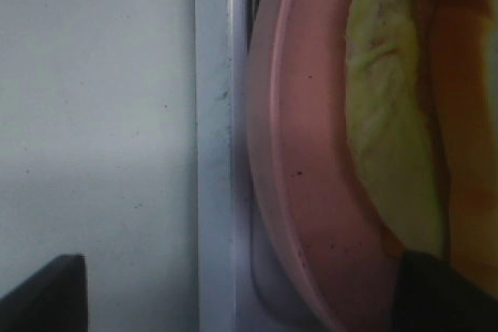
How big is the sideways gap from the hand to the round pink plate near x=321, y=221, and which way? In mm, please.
31 millimeters to the right
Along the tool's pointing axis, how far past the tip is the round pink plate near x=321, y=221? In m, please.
approximately 0.074 meters
